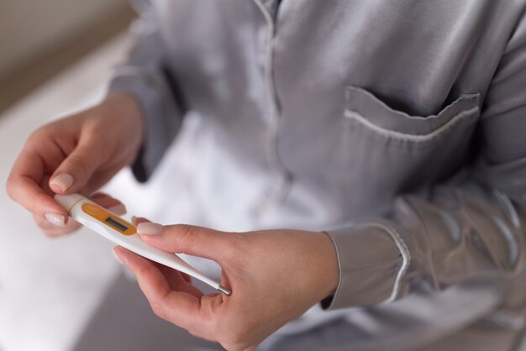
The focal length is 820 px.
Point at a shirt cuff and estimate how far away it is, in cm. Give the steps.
Position in the image: (151, 113)
Endpoints: (139, 66), (149, 177)
Size in pixels = √((149 − 139)² + (177 − 66)²) = 111 px
Actual size ≈ 9.4 cm
Depth = focal length × actual size / size in pixels = 820 × 9.4 / 111 = 69.4 cm
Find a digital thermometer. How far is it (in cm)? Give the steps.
Position in the image: (125, 234)
Endpoints: (55, 196), (231, 293)
Size in pixels = √((231 − 55)² + (293 − 196)²) = 201 px
Actual size ≈ 12.9 cm
Depth = focal length × actual size / size in pixels = 820 × 12.9 / 201 = 52.6 cm
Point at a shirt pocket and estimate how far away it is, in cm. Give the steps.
Position in the image: (401, 148)
Endpoints: (344, 168), (478, 117)
Size in pixels = √((478 − 344)² + (168 − 117)²) = 143 px
Actual size ≈ 10.2 cm
Depth = focal length × actual size / size in pixels = 820 × 10.2 / 143 = 58.5 cm
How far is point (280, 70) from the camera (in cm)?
59.1
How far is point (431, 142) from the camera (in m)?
0.566
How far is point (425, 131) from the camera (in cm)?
55.8
